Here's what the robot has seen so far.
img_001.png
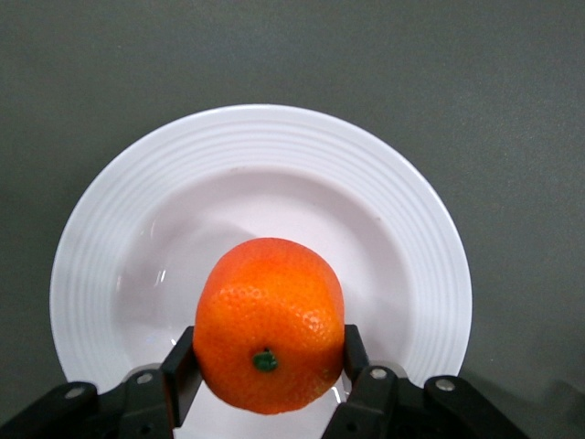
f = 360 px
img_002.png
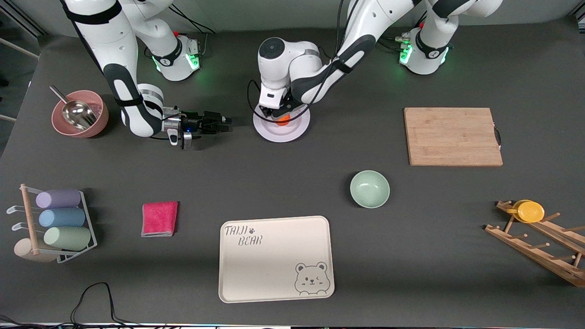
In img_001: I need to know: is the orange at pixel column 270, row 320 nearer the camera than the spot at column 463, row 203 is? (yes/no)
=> yes
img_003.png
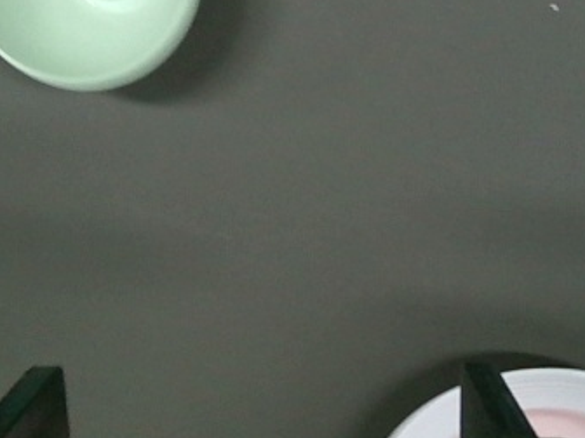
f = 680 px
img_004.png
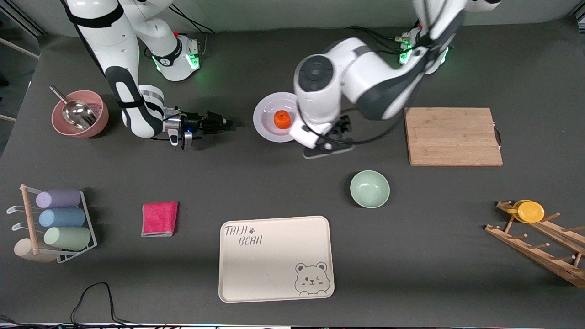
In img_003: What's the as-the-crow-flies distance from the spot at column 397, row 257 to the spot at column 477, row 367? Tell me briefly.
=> Close to 27.4 centimetres.
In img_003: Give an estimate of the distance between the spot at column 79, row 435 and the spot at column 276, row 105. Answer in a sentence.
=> They're about 27.5 centimetres apart.
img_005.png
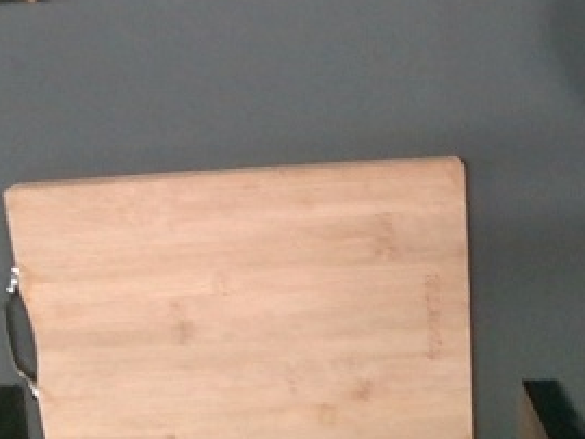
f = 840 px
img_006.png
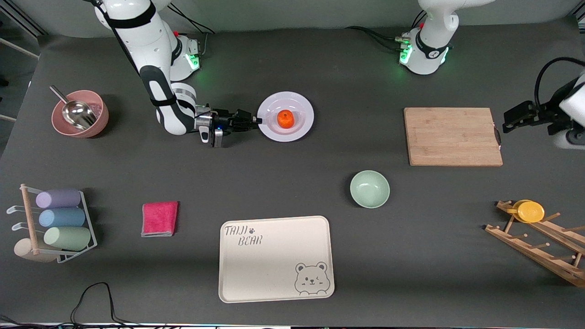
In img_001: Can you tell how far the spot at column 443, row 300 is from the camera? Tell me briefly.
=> 18.8 centimetres.
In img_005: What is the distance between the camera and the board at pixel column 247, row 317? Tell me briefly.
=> 63.8 centimetres, roughly.
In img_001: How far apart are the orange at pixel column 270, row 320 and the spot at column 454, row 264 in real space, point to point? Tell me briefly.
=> 11.3 centimetres or so.
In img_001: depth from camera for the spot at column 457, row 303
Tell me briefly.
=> About 18.8 centimetres from the camera.
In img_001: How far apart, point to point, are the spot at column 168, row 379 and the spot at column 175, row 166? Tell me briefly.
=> Roughly 10.5 centimetres.
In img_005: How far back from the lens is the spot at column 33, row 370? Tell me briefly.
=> 67.4 centimetres or so.
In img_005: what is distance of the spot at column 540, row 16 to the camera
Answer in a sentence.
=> The camera is 56.4 centimetres from the spot at column 540, row 16.
